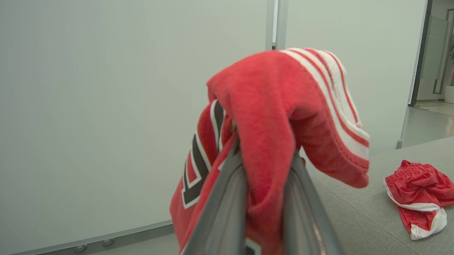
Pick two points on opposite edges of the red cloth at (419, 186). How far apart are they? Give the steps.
Real size ≈ 16.8 cm
Edges: (405, 160), (443, 228)
Size in pixels = √((443 - 405)² + (228 - 160)²) = 78 px
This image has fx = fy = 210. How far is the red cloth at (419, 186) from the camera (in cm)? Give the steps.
Distance from the camera = focal length · real size / size in pixels = 210 · 16.8 / 78 = 45.2 cm
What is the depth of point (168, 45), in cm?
65.7
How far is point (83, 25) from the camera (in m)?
0.549
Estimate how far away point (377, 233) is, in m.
0.442
